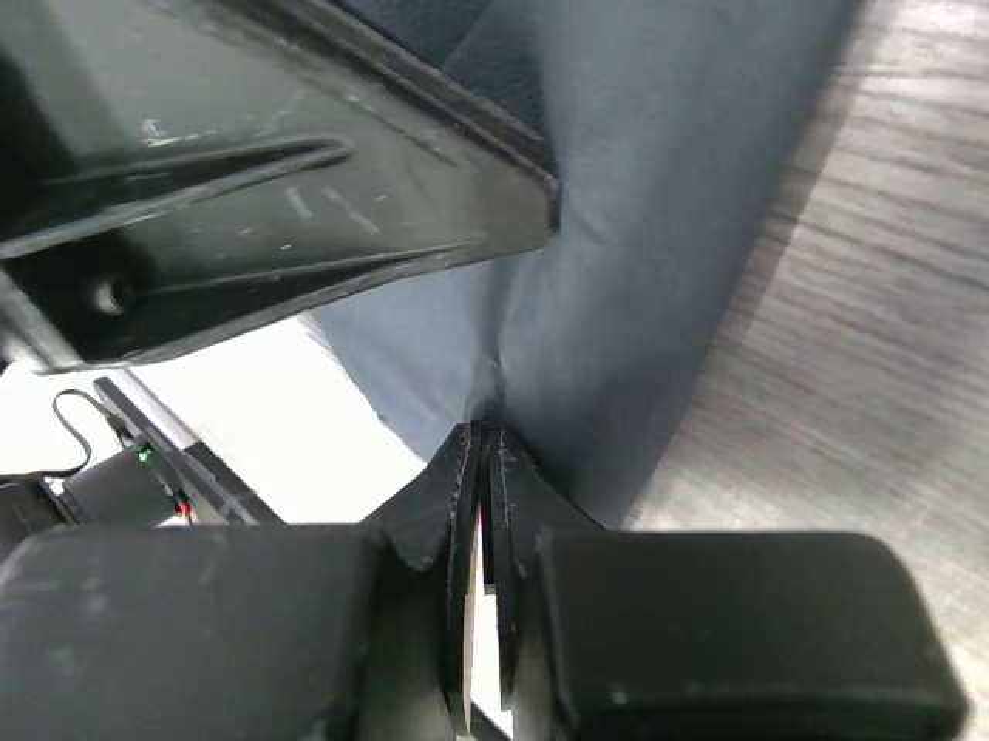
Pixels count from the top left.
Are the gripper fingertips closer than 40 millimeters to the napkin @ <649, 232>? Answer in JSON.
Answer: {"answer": false}
